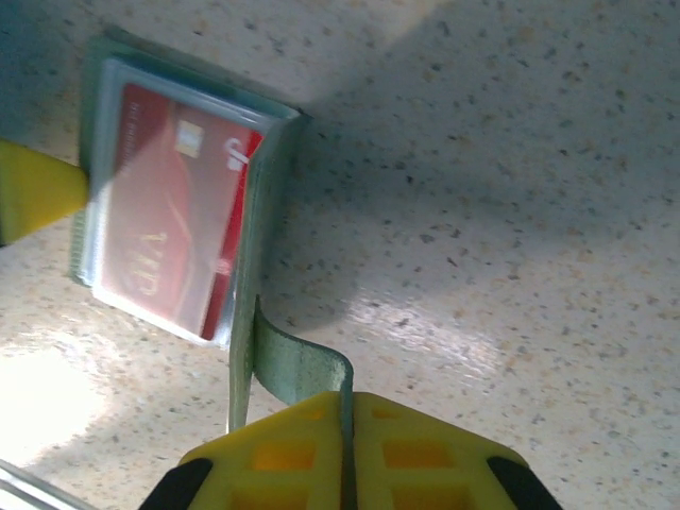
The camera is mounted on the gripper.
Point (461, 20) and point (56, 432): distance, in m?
0.286 metres
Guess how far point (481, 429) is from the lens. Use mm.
162 millimetres.
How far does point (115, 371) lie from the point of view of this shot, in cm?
Somewhere near 20.7 centimetres.
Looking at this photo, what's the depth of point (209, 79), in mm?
It's roughly 147 millimetres from the lens.
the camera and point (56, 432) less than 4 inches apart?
no
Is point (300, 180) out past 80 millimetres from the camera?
yes
